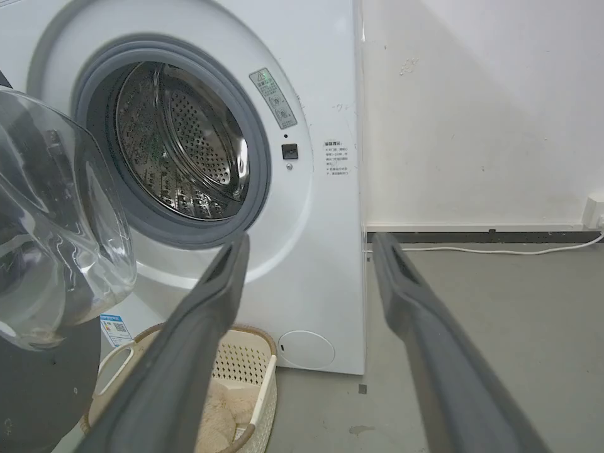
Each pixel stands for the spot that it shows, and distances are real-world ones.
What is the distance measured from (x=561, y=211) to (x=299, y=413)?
3.075 feet

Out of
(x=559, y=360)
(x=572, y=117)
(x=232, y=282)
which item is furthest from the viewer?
(x=572, y=117)

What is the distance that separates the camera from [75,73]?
0.452m

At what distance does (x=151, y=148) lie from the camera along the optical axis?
67.5 centimetres

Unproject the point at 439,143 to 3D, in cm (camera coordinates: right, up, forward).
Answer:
(39.7, 24.0, 88.5)

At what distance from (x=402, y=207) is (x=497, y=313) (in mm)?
403

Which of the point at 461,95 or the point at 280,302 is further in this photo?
the point at 461,95

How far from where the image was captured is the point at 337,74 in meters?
0.364

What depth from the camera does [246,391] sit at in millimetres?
586

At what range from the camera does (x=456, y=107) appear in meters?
0.833

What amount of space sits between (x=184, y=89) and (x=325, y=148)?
490 mm

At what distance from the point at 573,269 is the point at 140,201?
111.3cm

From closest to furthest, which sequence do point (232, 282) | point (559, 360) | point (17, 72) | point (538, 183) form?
point (232, 282) → point (17, 72) → point (559, 360) → point (538, 183)

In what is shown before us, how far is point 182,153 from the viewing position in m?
0.773

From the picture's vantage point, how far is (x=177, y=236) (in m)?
0.566

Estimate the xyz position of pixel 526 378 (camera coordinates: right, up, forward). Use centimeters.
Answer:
(44.5, -30.1, 59.7)

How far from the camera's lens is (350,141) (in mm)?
398

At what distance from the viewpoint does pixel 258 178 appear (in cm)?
46.8

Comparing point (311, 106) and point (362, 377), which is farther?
point (362, 377)

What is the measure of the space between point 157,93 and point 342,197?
486mm

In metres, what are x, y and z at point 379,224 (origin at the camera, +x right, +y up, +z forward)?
(0.261, 0.006, 1.040)

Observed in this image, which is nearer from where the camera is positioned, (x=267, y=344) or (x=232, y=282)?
(x=232, y=282)

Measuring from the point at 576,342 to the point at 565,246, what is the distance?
0.404 m
